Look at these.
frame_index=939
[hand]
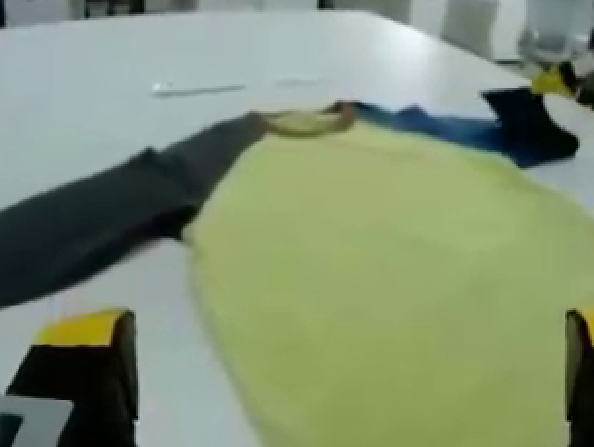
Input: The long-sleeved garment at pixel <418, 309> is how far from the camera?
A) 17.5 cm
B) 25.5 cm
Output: B) 25.5 cm
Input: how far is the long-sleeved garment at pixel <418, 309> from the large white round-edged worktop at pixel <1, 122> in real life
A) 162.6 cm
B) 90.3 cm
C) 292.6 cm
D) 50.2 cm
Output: D) 50.2 cm
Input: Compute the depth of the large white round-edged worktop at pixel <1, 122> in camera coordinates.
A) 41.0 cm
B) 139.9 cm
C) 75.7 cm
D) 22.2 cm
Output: A) 41.0 cm
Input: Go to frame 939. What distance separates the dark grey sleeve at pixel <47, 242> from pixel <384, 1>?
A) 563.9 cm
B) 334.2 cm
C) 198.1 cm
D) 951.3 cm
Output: B) 334.2 cm
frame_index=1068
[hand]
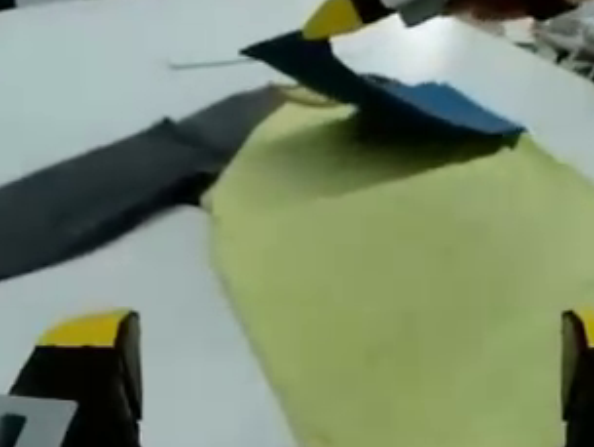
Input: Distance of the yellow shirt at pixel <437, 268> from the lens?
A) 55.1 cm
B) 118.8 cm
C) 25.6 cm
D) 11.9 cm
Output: C) 25.6 cm
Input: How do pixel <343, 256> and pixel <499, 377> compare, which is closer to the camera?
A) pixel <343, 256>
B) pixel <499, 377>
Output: B) pixel <499, 377>
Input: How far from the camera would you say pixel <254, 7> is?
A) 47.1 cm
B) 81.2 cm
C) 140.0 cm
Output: B) 81.2 cm
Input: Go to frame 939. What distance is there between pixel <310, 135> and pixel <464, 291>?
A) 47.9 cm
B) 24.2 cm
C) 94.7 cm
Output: B) 24.2 cm
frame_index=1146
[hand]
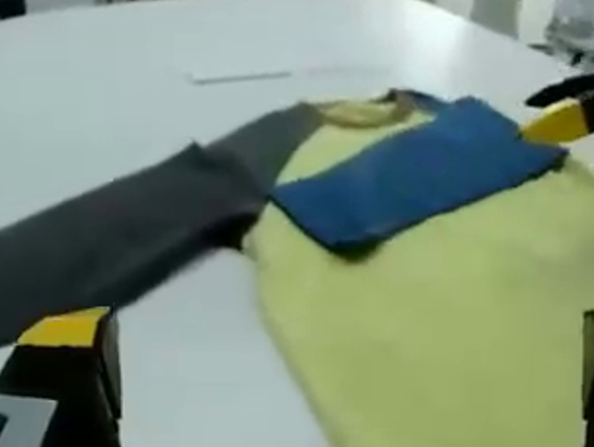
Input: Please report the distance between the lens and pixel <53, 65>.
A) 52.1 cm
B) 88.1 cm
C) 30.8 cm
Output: A) 52.1 cm
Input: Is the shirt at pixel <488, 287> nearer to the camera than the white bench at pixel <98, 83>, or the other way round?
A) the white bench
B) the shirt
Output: B) the shirt
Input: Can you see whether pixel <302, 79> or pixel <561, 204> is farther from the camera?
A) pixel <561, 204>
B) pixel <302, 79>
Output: B) pixel <302, 79>
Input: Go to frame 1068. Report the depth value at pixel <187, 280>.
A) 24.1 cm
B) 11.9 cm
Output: A) 24.1 cm
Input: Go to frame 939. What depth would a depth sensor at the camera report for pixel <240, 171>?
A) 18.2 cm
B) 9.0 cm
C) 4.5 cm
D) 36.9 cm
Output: D) 36.9 cm
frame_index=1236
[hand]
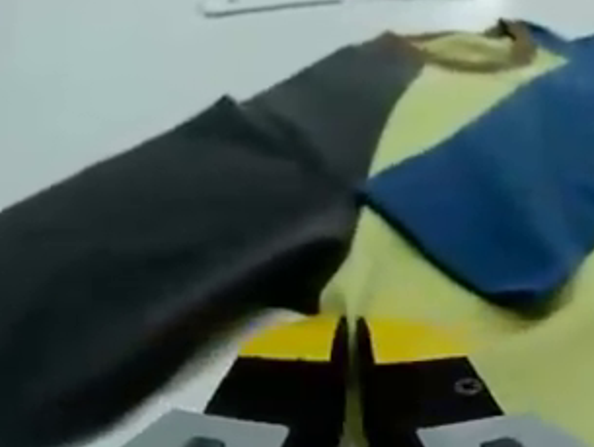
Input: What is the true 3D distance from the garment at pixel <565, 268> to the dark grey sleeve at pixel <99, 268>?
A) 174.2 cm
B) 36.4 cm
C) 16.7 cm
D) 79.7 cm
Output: C) 16.7 cm
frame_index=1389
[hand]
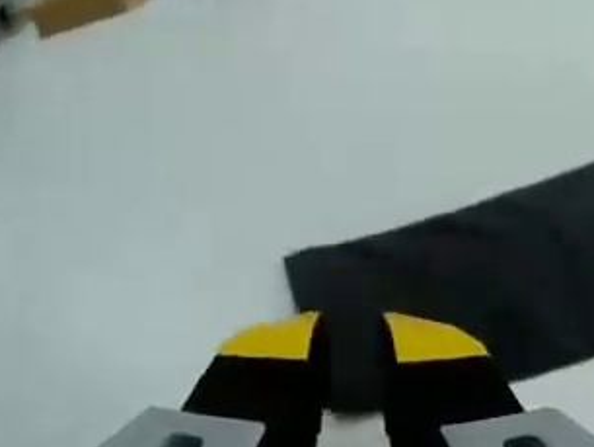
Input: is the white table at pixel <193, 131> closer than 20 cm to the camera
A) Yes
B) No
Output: B) No
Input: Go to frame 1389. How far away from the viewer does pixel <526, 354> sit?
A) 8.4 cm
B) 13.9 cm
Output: B) 13.9 cm
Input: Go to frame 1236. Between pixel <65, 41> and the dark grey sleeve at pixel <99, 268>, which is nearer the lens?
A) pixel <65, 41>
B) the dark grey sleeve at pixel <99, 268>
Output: B) the dark grey sleeve at pixel <99, 268>
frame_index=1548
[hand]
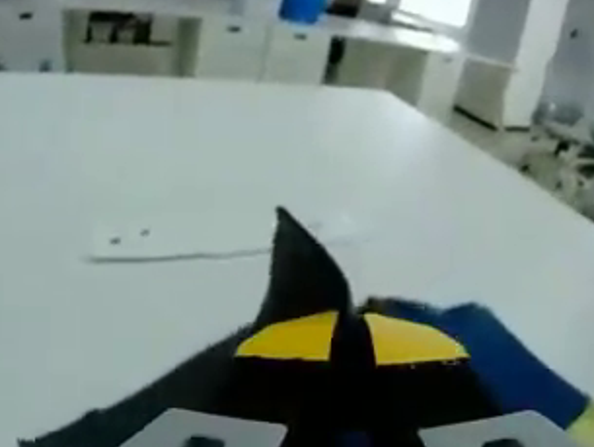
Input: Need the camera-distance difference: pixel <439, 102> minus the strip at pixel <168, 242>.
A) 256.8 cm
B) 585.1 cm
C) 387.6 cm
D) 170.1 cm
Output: A) 256.8 cm
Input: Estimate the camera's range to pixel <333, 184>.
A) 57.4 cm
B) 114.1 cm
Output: A) 57.4 cm
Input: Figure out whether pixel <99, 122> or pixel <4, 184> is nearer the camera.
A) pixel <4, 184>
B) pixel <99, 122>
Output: A) pixel <4, 184>
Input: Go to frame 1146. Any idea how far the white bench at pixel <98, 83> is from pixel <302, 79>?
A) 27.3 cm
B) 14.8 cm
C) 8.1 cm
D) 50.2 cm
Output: A) 27.3 cm
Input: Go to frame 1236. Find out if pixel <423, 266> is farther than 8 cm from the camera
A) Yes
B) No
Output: A) Yes
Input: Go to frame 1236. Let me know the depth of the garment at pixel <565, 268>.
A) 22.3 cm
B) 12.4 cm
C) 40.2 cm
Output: B) 12.4 cm
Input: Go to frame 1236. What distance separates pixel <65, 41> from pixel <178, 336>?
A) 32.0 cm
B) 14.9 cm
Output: A) 32.0 cm
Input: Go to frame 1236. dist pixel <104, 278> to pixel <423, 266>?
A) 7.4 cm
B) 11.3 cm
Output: B) 11.3 cm
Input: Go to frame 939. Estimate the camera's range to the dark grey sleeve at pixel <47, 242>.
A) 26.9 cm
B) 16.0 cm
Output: A) 26.9 cm
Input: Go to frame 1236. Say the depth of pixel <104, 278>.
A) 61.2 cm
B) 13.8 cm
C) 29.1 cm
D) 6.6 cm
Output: B) 13.8 cm
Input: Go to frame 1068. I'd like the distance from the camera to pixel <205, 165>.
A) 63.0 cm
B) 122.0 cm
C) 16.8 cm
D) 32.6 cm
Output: D) 32.6 cm
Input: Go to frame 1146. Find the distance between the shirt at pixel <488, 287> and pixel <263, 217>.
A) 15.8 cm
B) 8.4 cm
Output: A) 15.8 cm
